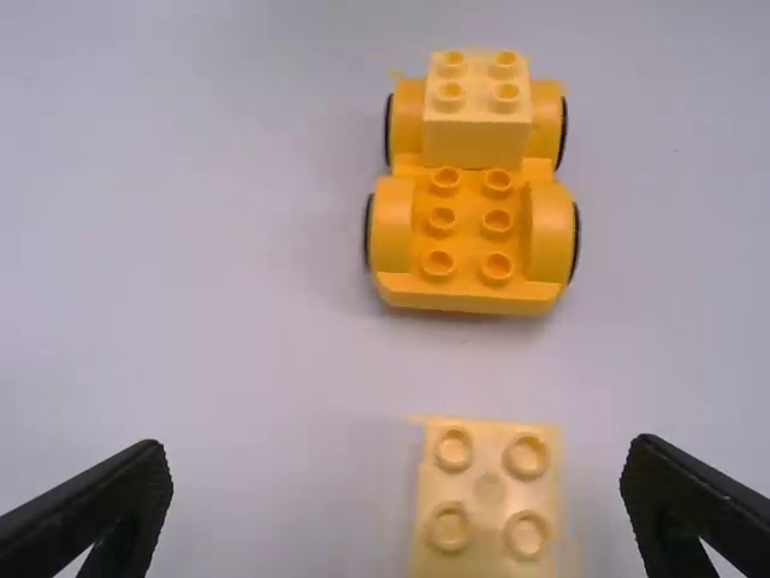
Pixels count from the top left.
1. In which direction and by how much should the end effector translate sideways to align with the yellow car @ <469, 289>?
right 2.0 cm
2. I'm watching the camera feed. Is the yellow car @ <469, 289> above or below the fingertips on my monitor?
above
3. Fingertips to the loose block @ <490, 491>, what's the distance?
2.5 cm
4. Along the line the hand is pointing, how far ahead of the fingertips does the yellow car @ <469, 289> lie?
4.8 cm
